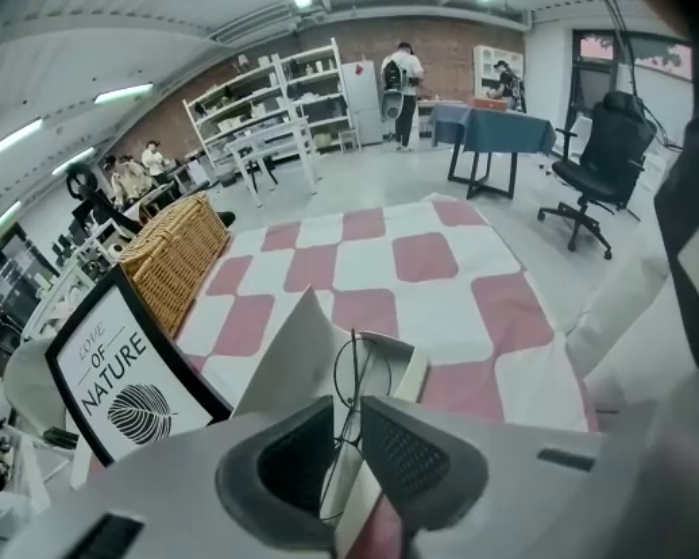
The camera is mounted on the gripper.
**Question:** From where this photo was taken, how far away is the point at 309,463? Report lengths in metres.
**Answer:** 0.072 metres

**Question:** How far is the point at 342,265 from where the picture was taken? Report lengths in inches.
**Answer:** 9.8 inches

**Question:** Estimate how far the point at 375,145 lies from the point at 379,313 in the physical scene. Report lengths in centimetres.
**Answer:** 406.5 centimetres

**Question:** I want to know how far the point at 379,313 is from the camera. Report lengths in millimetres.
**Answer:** 193 millimetres

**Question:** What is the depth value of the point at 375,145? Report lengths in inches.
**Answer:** 133.0 inches

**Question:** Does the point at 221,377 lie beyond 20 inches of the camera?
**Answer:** No

